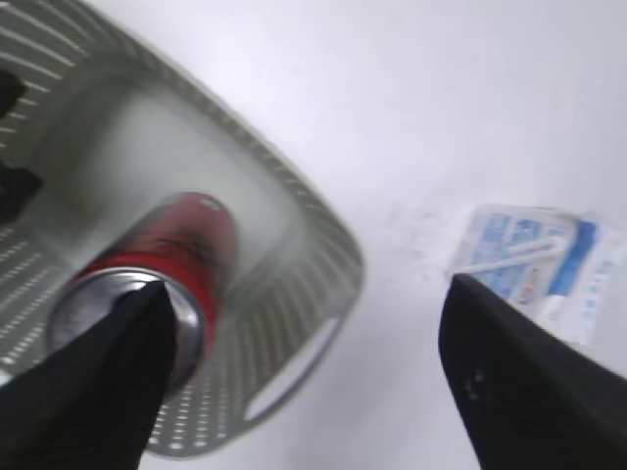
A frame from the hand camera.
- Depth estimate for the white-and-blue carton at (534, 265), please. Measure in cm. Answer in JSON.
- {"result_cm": 24.9}
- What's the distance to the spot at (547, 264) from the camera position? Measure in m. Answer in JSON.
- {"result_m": 0.241}
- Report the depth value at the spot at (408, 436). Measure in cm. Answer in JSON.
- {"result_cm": 33.6}
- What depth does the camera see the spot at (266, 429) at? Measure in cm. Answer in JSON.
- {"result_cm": 32.4}
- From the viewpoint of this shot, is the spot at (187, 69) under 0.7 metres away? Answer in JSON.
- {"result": true}
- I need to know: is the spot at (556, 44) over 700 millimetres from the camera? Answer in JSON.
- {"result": false}
